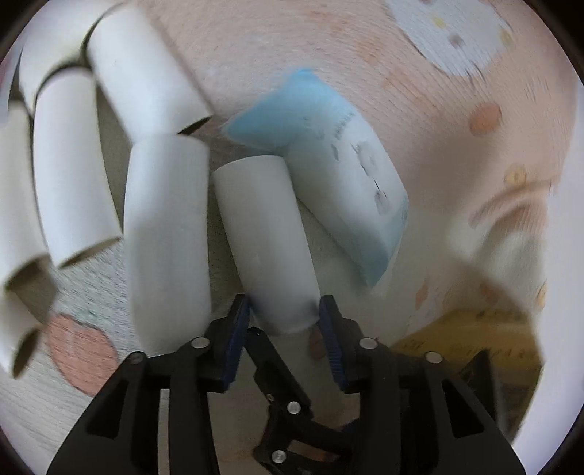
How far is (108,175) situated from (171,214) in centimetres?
4.6

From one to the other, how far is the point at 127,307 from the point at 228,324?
0.222 feet

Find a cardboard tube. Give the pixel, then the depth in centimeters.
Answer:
(265,241), 11.2 centimeters

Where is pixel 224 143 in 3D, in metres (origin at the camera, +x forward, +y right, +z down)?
(0.119, -0.038, -0.060)

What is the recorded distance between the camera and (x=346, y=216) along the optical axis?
0.149m

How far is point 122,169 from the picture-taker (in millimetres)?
87

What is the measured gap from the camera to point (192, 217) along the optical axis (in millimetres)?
94

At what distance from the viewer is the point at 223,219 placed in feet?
0.392

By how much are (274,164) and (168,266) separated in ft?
0.247

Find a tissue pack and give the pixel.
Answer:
(350, 194)

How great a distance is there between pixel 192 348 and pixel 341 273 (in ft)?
0.480

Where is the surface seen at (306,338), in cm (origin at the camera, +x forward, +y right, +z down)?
(16.9, 1.5, 7.6)

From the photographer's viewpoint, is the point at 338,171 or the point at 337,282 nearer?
the point at 338,171

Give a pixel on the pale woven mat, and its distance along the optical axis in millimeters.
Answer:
(365,66), 137 millimeters

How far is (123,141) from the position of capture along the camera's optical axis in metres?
0.087

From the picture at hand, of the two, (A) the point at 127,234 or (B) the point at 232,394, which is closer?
(A) the point at 127,234

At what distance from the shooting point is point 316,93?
0.121 m

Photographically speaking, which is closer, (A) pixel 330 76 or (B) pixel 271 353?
(B) pixel 271 353

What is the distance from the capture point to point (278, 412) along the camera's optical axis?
91mm

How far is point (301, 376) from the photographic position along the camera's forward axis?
0.537ft
